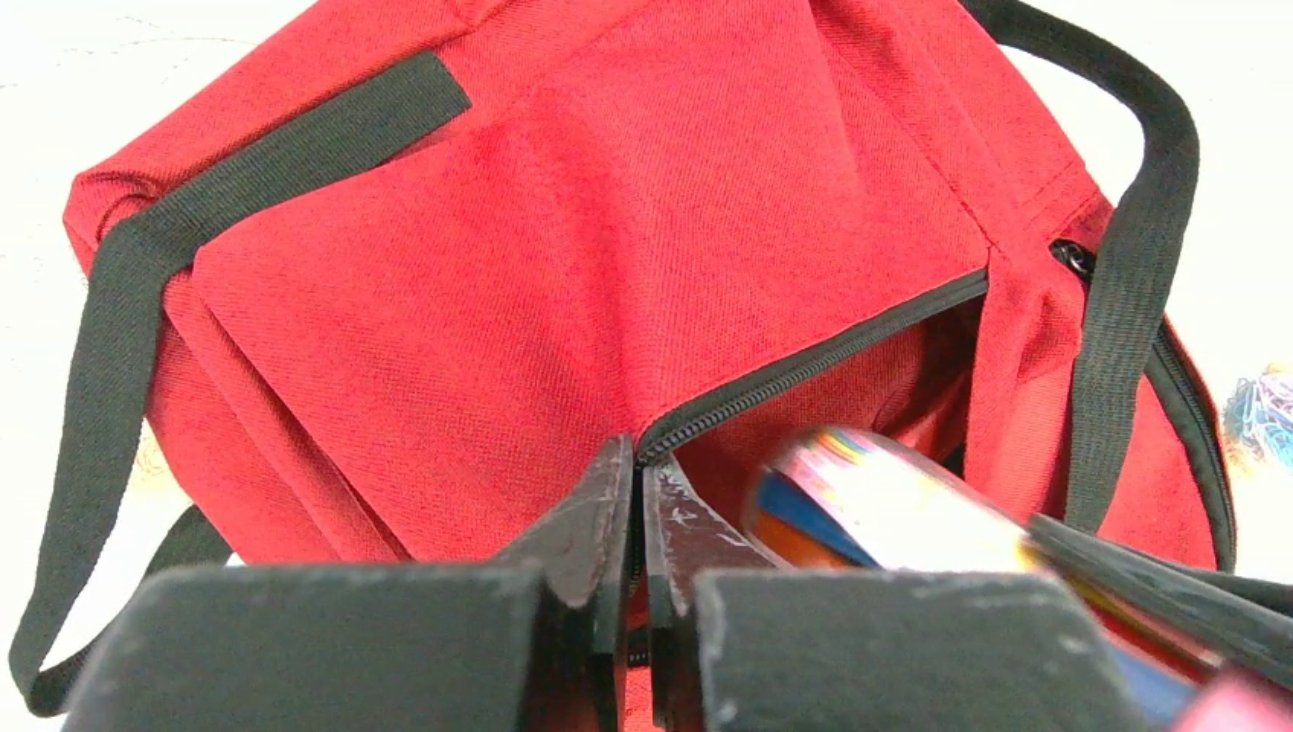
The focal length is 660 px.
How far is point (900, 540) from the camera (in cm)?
13.9
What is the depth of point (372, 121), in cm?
22.8
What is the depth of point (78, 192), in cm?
20.2
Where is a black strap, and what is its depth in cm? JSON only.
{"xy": [352, 133], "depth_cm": 22.6}
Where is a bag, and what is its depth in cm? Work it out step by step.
Pixel: (514, 229)
Opposite edges: (71, 371), (1182, 234)
Size in the image = √((1182 − 71)² + (371 − 234)²) = 1119 px
Actual size ≈ 38.0 cm
Depth = focal length × actual size / size in the image = 660 × 38.0 / 1119 = 22.4 cm
